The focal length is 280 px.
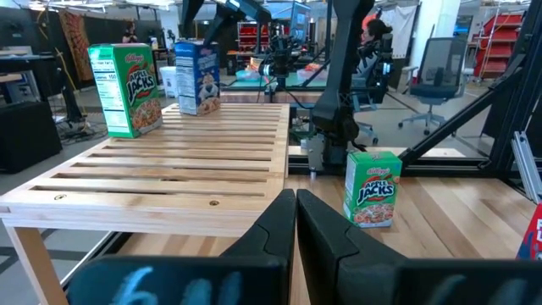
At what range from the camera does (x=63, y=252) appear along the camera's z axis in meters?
1.627

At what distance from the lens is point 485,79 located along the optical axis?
537.4 cm

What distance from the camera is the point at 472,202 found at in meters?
0.528

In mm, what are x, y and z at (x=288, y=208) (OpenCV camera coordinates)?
(5, 17, 85)

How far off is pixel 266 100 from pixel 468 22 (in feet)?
17.715

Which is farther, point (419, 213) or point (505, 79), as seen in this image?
point (505, 79)

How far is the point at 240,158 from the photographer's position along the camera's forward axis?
12.51 inches

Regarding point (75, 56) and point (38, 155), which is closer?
point (38, 155)

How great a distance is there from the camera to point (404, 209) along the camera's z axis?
0.507 meters

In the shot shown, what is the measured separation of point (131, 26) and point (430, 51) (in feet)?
15.729

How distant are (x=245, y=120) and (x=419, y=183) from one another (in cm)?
41.1

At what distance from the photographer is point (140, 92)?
385 millimetres

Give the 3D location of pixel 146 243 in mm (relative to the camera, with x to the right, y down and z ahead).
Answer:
(-201, 141, 432)

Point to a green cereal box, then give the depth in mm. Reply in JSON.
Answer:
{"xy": [128, 88], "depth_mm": 364}

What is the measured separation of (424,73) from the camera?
3.533m

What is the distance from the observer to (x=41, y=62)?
10.812 ft

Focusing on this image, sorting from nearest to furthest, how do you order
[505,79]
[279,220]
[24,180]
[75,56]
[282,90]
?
[279,220] → [505,79] → [282,90] → [24,180] → [75,56]

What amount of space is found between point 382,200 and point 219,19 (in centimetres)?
38.7
